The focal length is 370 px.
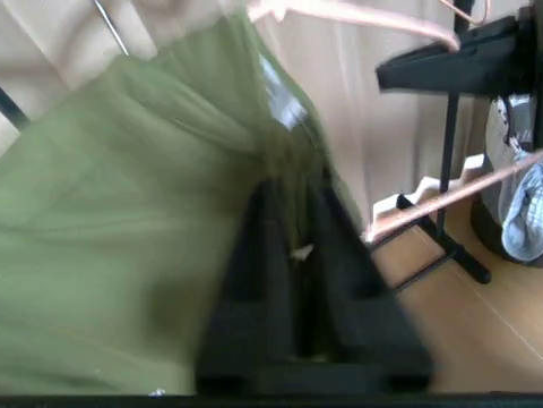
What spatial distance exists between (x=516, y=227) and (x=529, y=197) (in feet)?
0.29

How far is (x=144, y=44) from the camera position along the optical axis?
0.61 meters

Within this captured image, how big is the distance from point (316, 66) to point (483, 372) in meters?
0.91

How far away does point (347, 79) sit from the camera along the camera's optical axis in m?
0.89

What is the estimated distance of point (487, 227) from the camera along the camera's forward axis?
116.1 cm

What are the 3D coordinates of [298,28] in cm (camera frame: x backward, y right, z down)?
(-75.8, 5.5, -36.2)

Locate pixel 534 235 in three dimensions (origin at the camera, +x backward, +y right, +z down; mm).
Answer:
(-860, 609, 72)

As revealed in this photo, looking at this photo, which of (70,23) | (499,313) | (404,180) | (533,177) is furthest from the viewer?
(404,180)

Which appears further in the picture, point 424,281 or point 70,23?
point 424,281

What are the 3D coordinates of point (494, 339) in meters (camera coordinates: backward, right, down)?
(-1.035, 0.624, 0.378)

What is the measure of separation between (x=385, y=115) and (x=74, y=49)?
79.0cm

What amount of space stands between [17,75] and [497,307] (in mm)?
1289

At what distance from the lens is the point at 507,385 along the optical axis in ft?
3.13

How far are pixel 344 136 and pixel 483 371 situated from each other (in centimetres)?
73.8

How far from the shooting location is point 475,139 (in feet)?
4.10

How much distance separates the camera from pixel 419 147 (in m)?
1.21

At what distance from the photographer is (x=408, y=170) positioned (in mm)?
1287

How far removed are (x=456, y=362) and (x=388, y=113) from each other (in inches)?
28.37

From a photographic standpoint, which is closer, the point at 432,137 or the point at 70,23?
the point at 70,23

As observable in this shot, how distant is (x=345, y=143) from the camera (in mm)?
1031

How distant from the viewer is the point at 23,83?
1.981 feet

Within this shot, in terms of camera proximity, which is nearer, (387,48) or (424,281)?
(387,48)

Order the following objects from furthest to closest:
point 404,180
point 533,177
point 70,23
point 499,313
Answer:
point 404,180 → point 499,313 → point 533,177 → point 70,23
